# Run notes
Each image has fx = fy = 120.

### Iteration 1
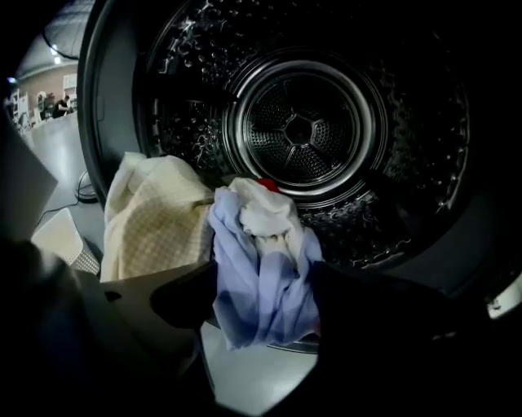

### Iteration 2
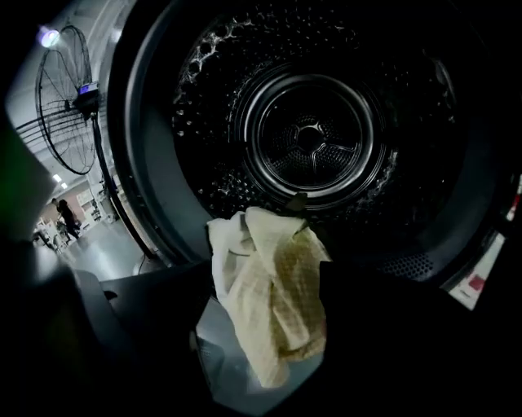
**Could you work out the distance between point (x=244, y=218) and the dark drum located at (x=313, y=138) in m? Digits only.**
0.435

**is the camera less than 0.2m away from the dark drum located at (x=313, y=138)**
no

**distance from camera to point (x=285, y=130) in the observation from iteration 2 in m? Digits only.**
0.441

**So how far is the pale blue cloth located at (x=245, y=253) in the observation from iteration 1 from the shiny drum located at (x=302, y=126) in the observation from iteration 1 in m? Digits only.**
0.453

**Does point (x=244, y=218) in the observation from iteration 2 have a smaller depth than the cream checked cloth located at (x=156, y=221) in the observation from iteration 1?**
no

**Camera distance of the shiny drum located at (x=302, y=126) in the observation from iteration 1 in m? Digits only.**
0.381

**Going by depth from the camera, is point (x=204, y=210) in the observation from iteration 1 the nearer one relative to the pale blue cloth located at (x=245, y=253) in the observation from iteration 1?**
no

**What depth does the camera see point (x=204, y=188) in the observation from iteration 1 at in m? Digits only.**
0.154

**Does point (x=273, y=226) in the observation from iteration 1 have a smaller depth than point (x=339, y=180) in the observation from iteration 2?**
yes

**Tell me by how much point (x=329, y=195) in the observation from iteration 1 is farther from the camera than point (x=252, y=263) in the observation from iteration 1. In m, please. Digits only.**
0.329

